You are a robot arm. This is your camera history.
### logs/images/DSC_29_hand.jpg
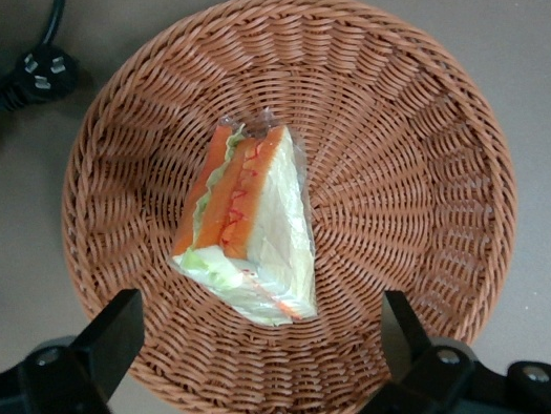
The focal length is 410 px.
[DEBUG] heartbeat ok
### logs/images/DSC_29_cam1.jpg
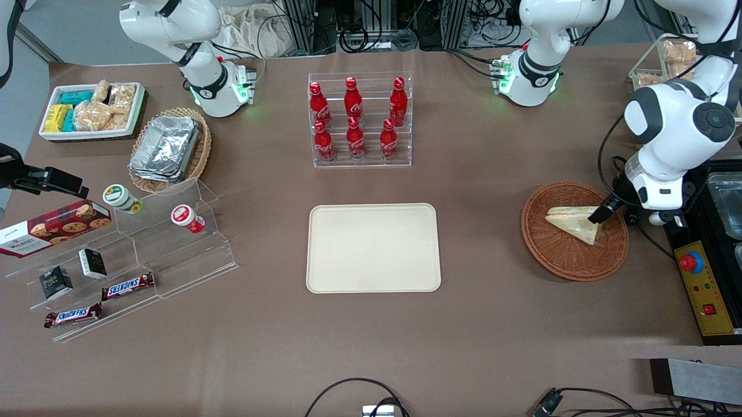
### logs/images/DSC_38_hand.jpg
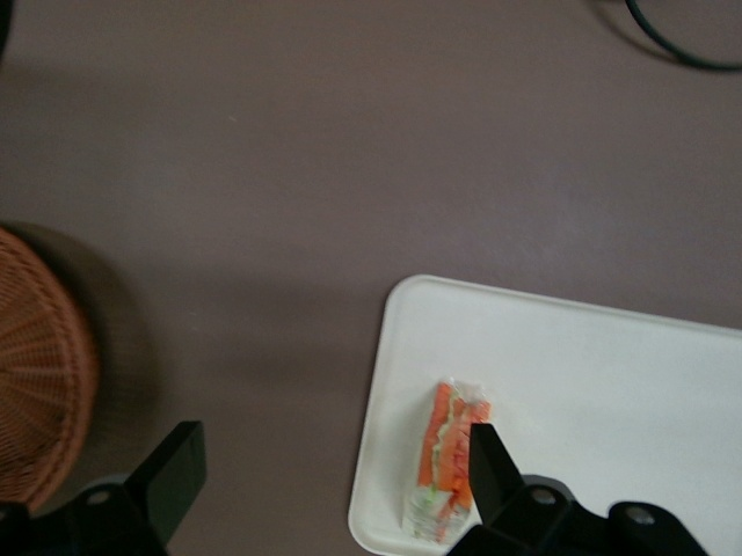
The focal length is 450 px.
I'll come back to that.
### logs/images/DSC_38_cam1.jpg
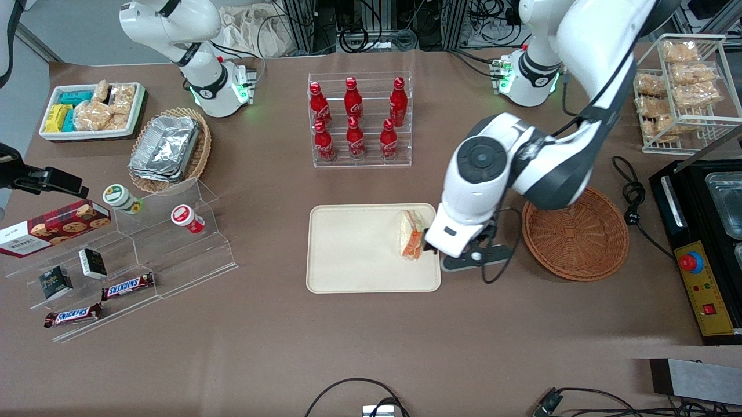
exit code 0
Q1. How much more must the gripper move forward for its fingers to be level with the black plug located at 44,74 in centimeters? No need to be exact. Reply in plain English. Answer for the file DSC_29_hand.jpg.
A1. The gripper's remaining advance to be level with the black plug located at 44,74 is 12 centimeters.

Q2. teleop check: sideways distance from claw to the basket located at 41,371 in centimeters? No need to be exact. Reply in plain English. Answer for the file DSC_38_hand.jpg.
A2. Centering the tool tip on the basket located at 41,371 calls for a sideways translation of 29 centimeters left.

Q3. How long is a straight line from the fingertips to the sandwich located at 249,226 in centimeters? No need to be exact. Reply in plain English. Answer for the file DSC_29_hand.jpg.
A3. Measured from the fingertips, the sandwich located at 249,226 is 4 centimeters away.

